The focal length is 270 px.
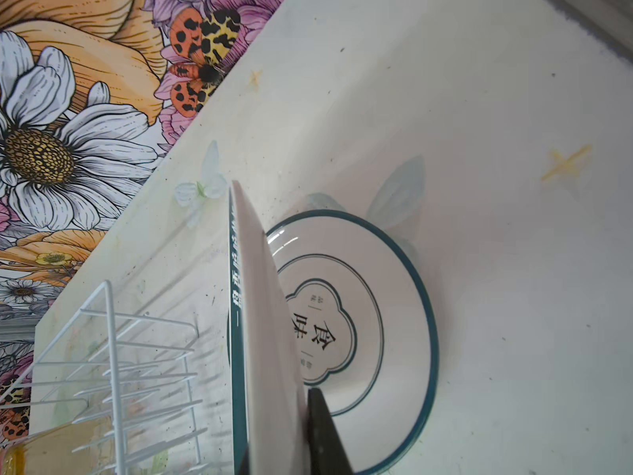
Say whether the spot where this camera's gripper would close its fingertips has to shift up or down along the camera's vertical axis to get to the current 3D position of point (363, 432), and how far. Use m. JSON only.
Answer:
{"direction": "down", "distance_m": 0.063}

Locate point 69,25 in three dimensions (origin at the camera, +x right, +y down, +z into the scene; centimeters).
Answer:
(-27.0, -21.7, 28.0)

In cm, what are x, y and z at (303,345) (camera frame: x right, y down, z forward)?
(-1.2, 8.3, 21.3)

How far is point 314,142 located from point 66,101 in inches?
13.47

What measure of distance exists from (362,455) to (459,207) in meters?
0.161

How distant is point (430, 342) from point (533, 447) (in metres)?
0.069

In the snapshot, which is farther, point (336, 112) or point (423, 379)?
point (336, 112)

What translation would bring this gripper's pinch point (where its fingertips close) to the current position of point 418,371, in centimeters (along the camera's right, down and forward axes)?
(6.9, 1.9, 6.8)

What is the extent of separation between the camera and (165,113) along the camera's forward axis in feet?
1.299

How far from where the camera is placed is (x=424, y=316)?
0.163 metres

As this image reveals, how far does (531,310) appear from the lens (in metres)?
0.158

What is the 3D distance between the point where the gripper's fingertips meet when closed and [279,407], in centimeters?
2.6

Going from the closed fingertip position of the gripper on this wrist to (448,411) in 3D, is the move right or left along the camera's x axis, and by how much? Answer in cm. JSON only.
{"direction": "right", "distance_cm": 9.0}

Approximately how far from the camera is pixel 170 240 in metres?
0.369

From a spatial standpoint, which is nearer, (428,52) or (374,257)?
(374,257)

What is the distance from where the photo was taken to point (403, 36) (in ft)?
0.765

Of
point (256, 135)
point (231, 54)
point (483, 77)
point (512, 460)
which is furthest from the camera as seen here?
point (231, 54)

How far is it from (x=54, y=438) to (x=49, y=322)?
0.495 meters

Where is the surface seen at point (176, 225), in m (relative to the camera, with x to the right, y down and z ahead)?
(-0.203, -0.015, 0.367)

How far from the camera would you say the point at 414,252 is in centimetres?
19.6

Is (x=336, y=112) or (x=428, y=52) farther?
(x=336, y=112)

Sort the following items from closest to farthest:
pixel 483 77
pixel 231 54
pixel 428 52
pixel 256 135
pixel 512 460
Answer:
pixel 512 460
pixel 483 77
pixel 428 52
pixel 256 135
pixel 231 54

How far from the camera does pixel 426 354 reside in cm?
15.9

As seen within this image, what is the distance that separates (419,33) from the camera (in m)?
0.226

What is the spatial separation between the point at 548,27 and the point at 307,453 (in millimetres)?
252

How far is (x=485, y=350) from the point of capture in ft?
0.539

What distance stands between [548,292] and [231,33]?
1.366 feet
